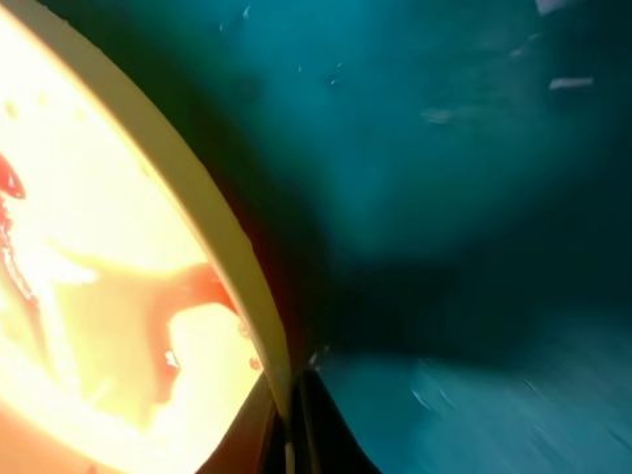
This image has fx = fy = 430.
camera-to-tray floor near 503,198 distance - 3.1 inches
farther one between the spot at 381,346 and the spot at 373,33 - the spot at 381,346
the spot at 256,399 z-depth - 2.9 inches
